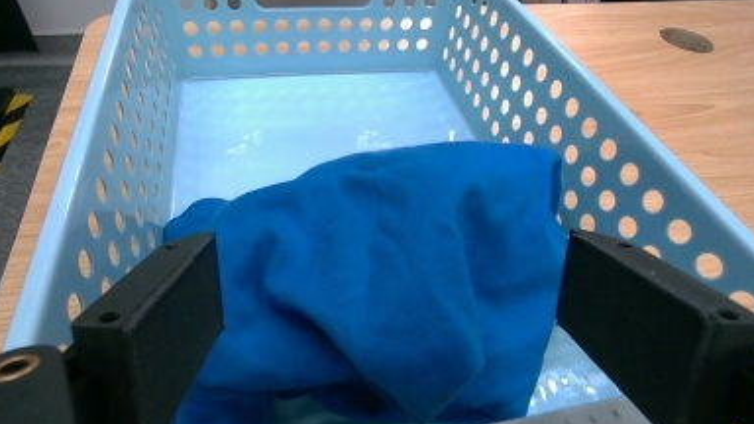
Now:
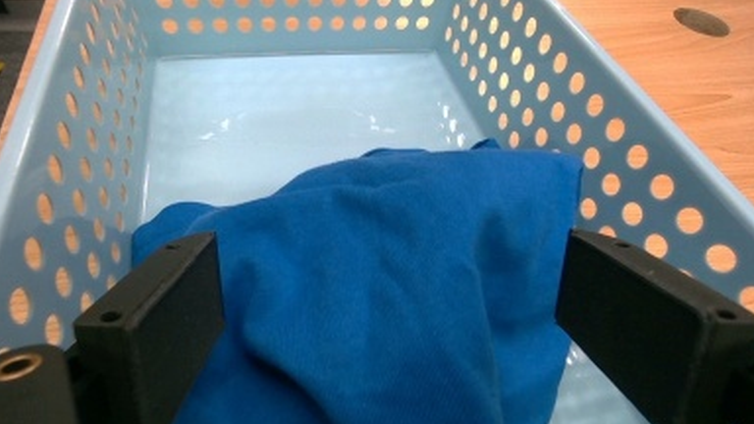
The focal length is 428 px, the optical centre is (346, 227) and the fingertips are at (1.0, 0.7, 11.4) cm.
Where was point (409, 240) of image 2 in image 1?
[402, 208]
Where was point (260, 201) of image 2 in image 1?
[279, 185]
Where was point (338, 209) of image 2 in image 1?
[344, 188]
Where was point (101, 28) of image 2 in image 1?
[140, 51]
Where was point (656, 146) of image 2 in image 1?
[623, 139]
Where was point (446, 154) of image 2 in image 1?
[436, 145]
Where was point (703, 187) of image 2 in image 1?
[665, 174]
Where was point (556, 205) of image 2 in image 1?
[532, 186]
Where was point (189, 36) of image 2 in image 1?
[212, 59]
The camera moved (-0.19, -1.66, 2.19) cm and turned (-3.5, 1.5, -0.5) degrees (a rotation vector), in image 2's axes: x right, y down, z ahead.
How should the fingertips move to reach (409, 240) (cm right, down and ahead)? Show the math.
Same point in image 1: (402, 208)
Lens distortion: small
Without the rotation = (402, 208) rotated by (3.5, -1.5, 0.5) degrees = (391, 182)
Parallax in y = 182 - 240 = -58 px
Pixels from centre = 182 - 227 = -45 px
Depth = (focal length * move down - pixels from centre * move ahead) / parallax = (428 * (-1.66) - (-45) * 2.19) / (-58) = (-710.48 - (-98.55)) / (-58) = -611.93 / (-58) = 10.6 cm
Right of the camera = (x - centre x) * depth / focal length = (409 - 346) * 10.6 / 428 = 1.6 cm
Down from the camera = (y - centre y) * depth / focal length = (240 - 227) * 10.6 / 428 = 0.3 cm
Offset = (right, down, depth) - fingertips = (1.6, 0.3, 10.6) - (1.0, 0.7, 11.4) = (0.6, -0.4, -0.8) cm
Is that point where the fingertips would close? yes
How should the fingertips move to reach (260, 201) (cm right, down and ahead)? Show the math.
Same point in image 1: (279, 185)
Lens distortion: small
Without the rotation = (279, 185) rotated by (3.5, -1.5, 0.5) degrees = (267, 158)
Parallax in y = 158 - 201 = -43 px
Pixels from centre = 158 - 227 = -69 px
Depth = (focal length * move down - pixels from centre * move ahead) / parallax = (428 * (-1.66) - (-69) * 2.19) / (-43) = (-710.48 - (-151.11)) / (-43) = -559.37 / (-43) = 13.0 cm
Right of the camera = (x - centre x) * depth / focal length = (260 - 346) * 13.0 / 428 = -2.6 cm
Down from the camera = (y - centre y) * depth / focal length = (201 - 227) * 13.0 / 428 = -0.8 cm
Offset = (right, down, depth) - fingertips = (-2.6, -0.8, 13.0) - (1.0, 0.7, 11.4) = (-3.6, -1.5, 1.6) cm
Is that point where the fingertips would close? no
